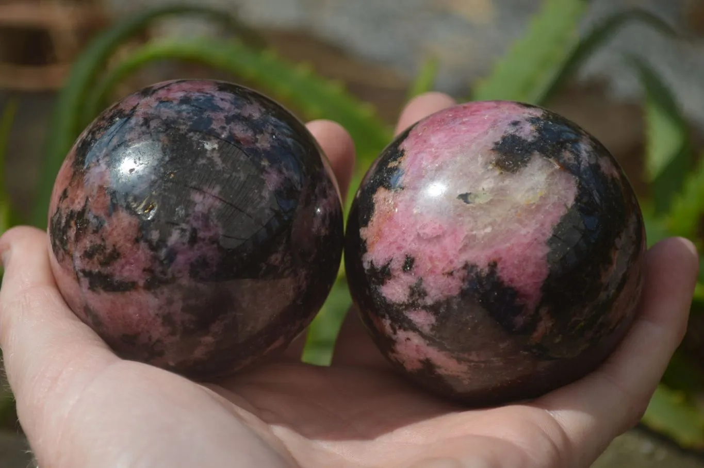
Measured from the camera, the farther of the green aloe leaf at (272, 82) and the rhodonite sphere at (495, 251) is the green aloe leaf.
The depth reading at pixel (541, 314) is 21.1 centimetres.
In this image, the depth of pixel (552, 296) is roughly 21.0 centimetres.
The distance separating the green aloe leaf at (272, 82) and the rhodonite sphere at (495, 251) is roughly 15.5 centimetres.
